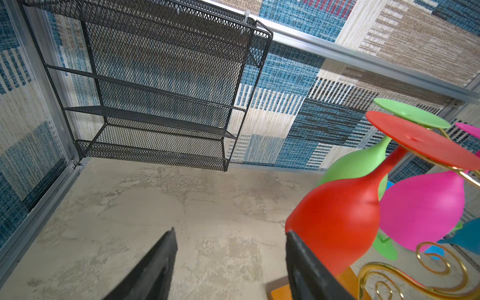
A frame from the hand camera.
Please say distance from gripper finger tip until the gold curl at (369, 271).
28.5 cm
